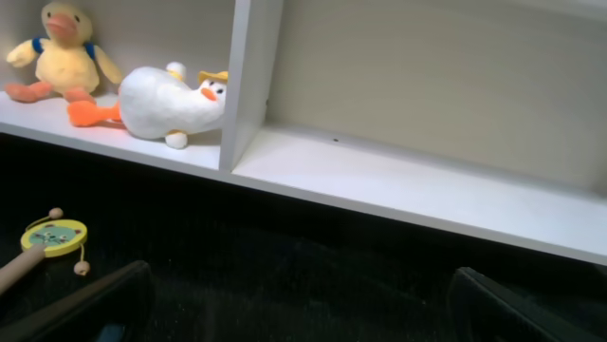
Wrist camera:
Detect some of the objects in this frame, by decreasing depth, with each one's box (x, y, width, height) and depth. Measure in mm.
1. yellow duck plush toy: [5, 3, 117, 100]; 377 mm
2. white duck plush toy: [68, 62, 161, 87]; 318 mm
3. yellow rattle drum: [0, 208, 90, 86]; 284 mm

